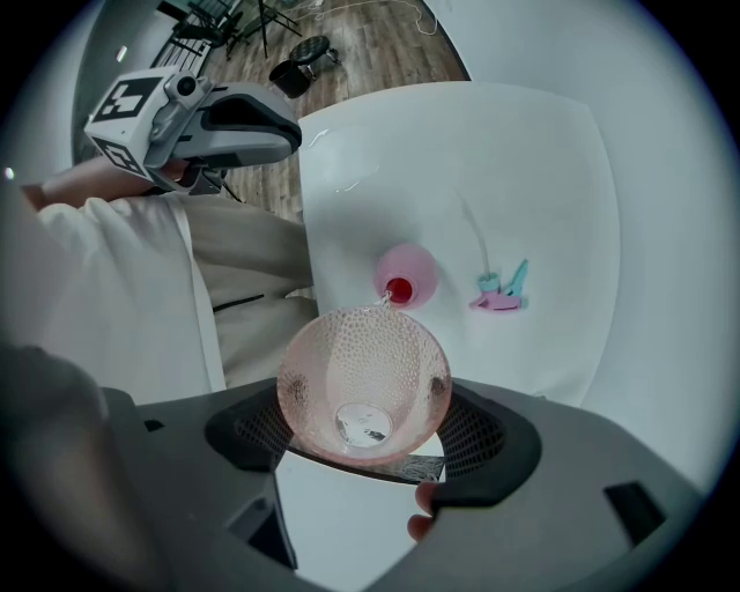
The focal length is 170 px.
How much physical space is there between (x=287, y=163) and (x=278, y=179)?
0.141 m

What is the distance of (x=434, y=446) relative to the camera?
0.337 metres

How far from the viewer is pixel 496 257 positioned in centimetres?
22.4

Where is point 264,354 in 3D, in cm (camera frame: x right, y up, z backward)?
(-14.5, -8.4, -21.8)

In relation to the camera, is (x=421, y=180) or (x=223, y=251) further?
(x=421, y=180)

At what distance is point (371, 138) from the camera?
229 millimetres

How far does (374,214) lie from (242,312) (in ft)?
0.769

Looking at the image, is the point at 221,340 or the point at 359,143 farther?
the point at 359,143

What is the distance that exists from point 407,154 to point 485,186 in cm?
12.6

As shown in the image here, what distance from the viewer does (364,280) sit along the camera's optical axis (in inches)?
11.42

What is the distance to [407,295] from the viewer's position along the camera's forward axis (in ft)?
0.441

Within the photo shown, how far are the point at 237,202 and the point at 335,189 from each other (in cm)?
17.2

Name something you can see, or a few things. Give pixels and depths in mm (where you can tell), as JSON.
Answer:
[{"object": "white tabletop", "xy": [509, 152]}, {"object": "translucent pink dimpled plastic cup", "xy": [363, 380]}, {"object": "small pink round-bodied container", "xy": [402, 278], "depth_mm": 131}]

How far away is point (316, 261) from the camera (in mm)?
304

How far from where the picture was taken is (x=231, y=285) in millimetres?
186

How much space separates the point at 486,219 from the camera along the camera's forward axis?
0.217 m

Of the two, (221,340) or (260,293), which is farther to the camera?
(260,293)

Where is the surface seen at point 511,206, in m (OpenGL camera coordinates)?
(0.212, 0.130, -0.200)
